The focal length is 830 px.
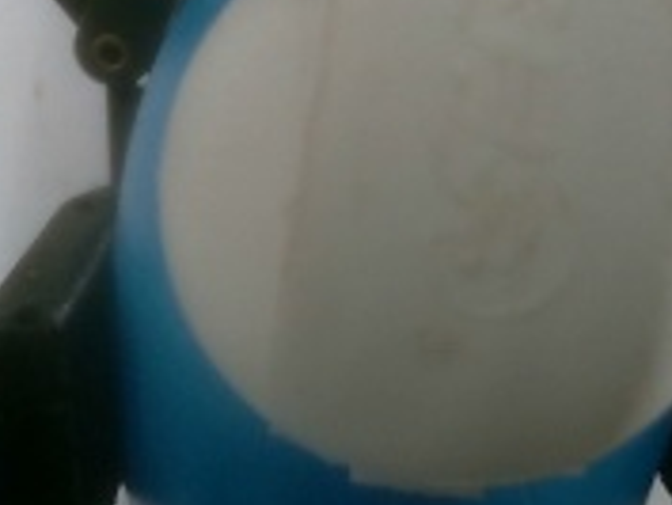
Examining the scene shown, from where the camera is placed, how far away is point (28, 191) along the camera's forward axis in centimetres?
28.5

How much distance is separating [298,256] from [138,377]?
0.029m

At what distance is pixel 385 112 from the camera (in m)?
0.056

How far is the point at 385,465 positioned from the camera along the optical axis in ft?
0.217

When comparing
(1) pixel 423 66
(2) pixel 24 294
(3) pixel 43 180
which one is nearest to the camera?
(1) pixel 423 66

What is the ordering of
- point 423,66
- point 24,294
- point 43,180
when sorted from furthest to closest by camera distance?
point 43,180
point 24,294
point 423,66

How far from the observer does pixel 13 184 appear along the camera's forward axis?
0.285m

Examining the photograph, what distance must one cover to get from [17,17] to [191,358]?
25.5cm

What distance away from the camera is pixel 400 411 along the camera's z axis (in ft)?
0.209

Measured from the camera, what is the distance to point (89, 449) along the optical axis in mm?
80

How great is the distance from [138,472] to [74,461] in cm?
1.0

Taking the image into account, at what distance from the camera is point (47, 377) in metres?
0.074

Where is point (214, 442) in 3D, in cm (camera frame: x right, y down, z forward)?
(-1.1, 1.7, 7.5)

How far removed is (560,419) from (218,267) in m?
0.029

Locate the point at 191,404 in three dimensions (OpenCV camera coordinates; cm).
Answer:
(-1.3, 1.4, 7.6)

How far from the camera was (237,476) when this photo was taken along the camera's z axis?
7.5 centimetres

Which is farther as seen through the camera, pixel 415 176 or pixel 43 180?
pixel 43 180

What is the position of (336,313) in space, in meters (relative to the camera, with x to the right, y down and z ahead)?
(0.000, 0.004, 0.060)

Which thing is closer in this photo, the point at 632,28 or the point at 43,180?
the point at 632,28

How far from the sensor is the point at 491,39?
0.056 meters

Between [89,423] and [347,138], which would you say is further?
[89,423]

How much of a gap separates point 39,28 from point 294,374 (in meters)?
0.262
